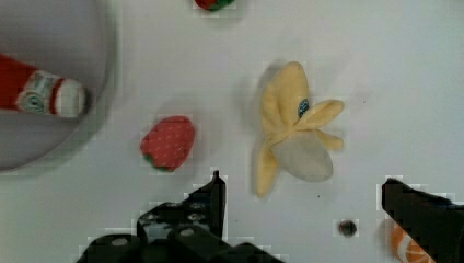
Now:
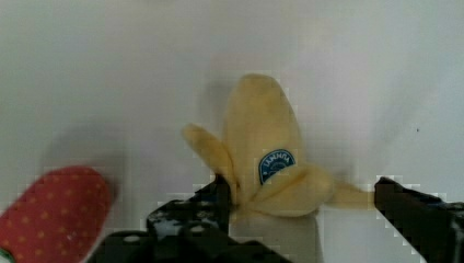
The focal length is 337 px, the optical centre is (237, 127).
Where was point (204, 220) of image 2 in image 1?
on the gripper
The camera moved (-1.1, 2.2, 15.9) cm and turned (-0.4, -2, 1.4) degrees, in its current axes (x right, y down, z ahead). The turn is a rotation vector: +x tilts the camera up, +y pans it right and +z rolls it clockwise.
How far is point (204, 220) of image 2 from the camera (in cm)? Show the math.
Match in image 1: it moves with the camera, so can't triangulate
Depth by eye ≈ 11.2 cm
